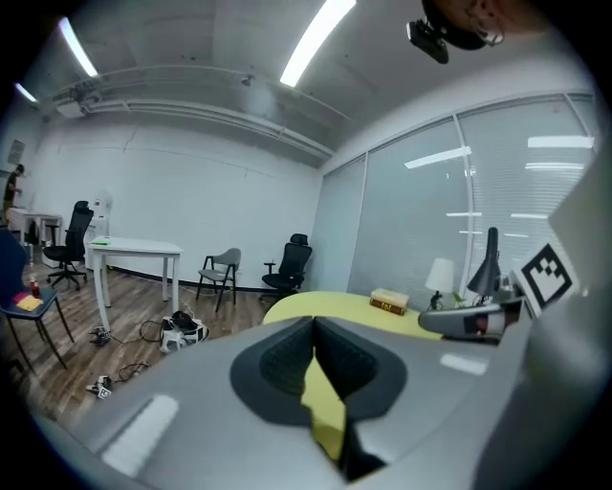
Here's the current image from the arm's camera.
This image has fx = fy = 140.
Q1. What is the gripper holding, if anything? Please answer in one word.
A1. Nothing

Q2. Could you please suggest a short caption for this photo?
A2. Gripper's view of an office room

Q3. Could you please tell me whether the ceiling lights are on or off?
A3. On

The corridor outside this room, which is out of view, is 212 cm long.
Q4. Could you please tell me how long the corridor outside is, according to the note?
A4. 212 cm

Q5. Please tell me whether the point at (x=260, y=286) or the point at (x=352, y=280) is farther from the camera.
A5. the point at (x=260, y=286)

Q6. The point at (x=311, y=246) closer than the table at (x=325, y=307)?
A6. no

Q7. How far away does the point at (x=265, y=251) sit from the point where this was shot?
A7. 2.47 meters

